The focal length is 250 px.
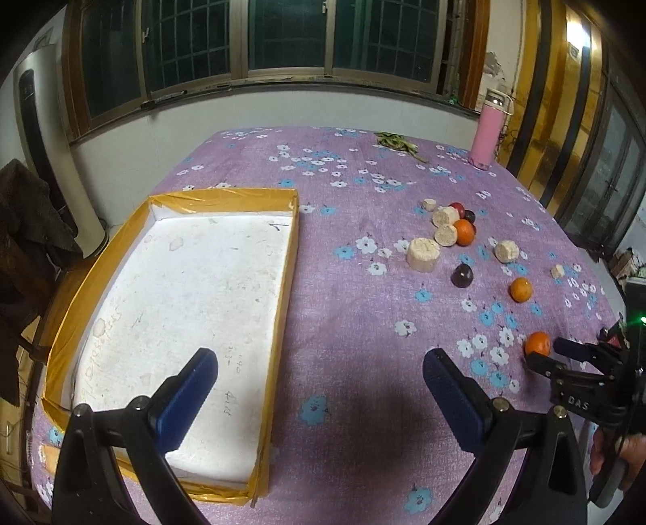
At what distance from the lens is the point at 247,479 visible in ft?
0.407

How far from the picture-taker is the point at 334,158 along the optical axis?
460 mm

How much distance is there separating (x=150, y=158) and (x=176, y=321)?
1.535 metres

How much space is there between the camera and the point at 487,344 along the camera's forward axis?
0.201 m

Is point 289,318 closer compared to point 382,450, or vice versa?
point 382,450

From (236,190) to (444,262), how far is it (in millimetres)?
274

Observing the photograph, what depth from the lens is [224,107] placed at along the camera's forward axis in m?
1.008

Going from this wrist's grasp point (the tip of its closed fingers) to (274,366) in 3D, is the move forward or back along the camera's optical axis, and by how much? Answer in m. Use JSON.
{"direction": "forward", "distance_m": 0.023}

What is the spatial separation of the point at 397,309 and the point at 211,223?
25.3 centimetres

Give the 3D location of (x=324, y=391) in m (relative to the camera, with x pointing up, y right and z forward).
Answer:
(-0.086, 0.004, 0.173)

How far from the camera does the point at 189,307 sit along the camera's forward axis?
0.217 meters

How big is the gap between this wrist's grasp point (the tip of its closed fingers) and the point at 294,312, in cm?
9.2

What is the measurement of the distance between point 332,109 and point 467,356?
1275 millimetres

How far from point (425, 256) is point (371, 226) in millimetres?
89

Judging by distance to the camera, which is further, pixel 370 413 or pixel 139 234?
pixel 139 234

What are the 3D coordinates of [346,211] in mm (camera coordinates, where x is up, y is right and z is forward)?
(91, 37, 329)

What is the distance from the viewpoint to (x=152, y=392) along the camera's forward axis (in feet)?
0.515

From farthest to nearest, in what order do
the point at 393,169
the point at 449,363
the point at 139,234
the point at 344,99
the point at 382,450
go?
the point at 344,99, the point at 393,169, the point at 139,234, the point at 382,450, the point at 449,363

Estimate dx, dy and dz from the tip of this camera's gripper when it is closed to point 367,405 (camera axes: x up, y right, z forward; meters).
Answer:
(-0.061, 0.037, 0.037)

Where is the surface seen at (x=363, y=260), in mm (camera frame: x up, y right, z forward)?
(19, 48, 267)

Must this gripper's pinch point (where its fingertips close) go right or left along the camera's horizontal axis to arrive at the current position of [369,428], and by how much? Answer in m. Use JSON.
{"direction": "right", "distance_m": 0.037}

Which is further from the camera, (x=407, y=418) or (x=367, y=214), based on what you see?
(x=367, y=214)

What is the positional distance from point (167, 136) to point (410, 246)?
1498 mm

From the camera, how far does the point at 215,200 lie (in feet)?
0.979

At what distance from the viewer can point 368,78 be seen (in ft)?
3.267

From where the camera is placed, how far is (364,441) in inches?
5.84

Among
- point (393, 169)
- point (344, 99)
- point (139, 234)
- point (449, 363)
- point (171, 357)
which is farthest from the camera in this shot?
point (344, 99)
